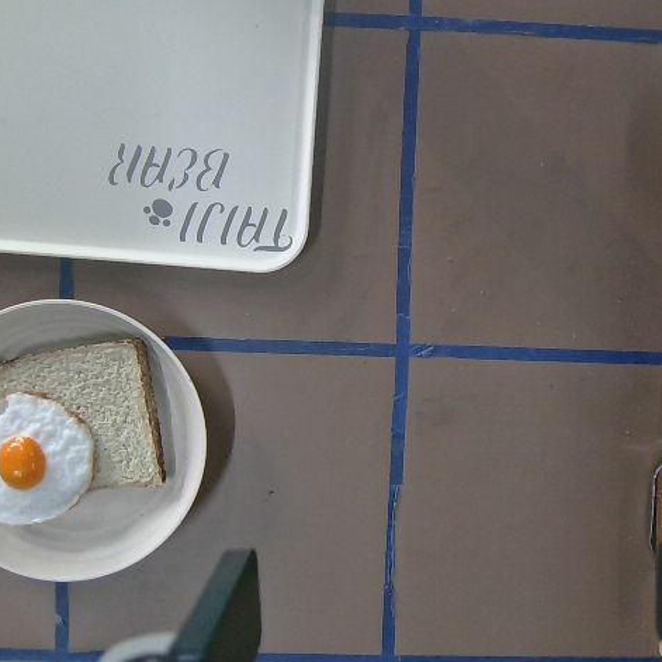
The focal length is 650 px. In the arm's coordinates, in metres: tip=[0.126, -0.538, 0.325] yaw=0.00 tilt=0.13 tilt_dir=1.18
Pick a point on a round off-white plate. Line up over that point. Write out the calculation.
Round off-white plate: pixel (184, 471)
Spot straight below the gripper: (402, 404)
Gap right in the image ≈ -0.159 m
Gap up in the image ≈ -0.044 m
Image right, in the arm's axes = (cos(yaw), sin(yaw)) = (cos(0.00), sin(0.00)) = (1.000, 0.000)
Image up, in the arm's axes = (-sin(yaw), cos(yaw)) = (0.000, 1.000)
Move = gap right · image right + gap up · image up = -0.159 · (1.000, 0.000) + (-0.044) · (0.000, 1.000) = (-0.159, -0.044) m
New position = tip + move = (0.126, -0.538) + (-0.159, -0.044) = (-0.033, -0.582) m
Distance to move = √((-0.159)² + (-0.044)²) = 0.165 m
Lined up already (within 0.02 m)? 0.165 ≥ 0.02, so no
